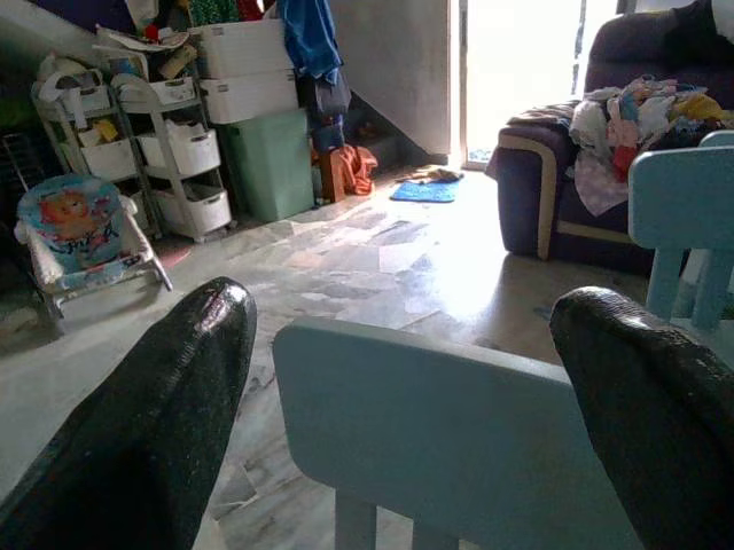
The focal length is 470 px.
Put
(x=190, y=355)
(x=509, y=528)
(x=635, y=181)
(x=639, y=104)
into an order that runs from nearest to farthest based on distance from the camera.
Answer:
(x=190, y=355), (x=509, y=528), (x=635, y=181), (x=639, y=104)

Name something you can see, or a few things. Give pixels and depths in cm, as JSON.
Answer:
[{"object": "backrest", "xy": [436, 424], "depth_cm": 41.9}]

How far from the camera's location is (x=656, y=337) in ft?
0.24

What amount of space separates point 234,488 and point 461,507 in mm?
811

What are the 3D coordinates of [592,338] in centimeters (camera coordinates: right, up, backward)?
(4.2, -1.1, -8.5)

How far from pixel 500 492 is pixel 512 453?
0.144ft

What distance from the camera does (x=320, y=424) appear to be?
490mm

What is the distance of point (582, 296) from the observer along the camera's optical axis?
0.309 ft

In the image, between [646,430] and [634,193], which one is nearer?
[646,430]

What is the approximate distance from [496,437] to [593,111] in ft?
5.30

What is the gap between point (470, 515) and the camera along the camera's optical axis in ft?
1.42

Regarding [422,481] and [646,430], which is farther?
[422,481]

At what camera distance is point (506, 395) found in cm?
38.0

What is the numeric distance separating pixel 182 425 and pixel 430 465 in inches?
16.12

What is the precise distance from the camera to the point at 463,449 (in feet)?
1.36

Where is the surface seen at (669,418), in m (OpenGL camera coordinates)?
(0.043, -0.020, -0.066)

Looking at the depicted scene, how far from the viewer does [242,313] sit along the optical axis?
0.306 feet

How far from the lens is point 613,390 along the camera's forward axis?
0.08 metres
